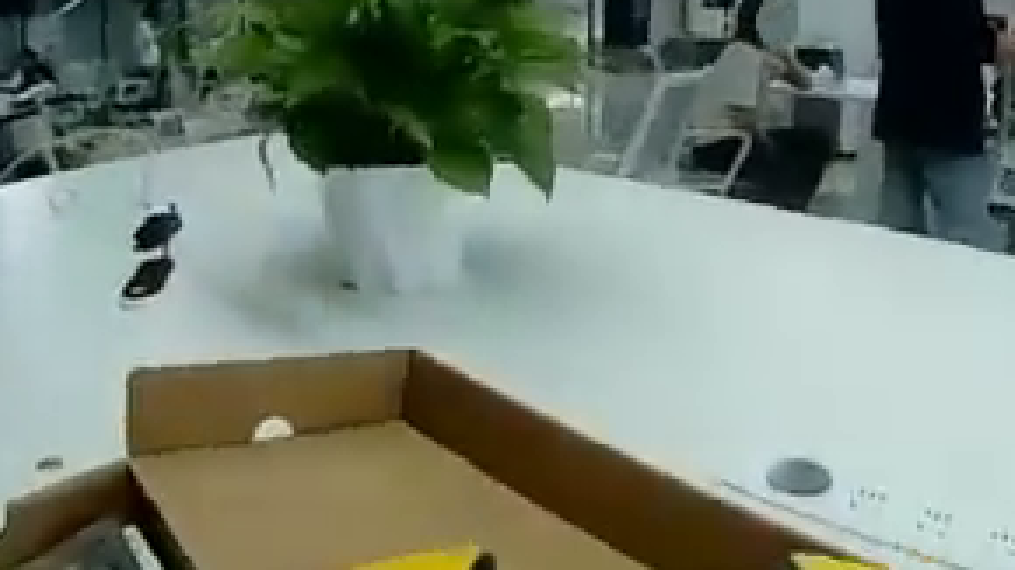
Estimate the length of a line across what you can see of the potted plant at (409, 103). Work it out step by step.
Real span ≈ 25.9 cm
Endpoints: (308, 165), (547, 20)
Span in pixels = sqrt((547 - 308)^2 + (165 - 20)^2) = 280 px
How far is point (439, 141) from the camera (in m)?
0.633
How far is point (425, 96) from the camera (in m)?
0.622
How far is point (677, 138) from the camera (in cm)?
198.4
